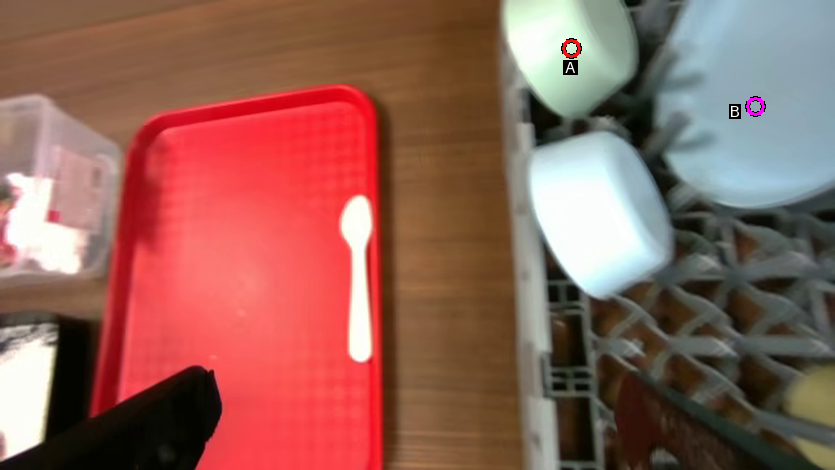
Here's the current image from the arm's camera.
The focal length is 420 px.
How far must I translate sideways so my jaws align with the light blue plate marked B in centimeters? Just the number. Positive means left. -23.3
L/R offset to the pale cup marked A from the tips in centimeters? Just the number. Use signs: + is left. -10.8
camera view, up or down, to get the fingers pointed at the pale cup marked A up
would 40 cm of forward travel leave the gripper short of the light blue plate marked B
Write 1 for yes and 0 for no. 0
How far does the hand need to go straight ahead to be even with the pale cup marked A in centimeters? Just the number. 24.7
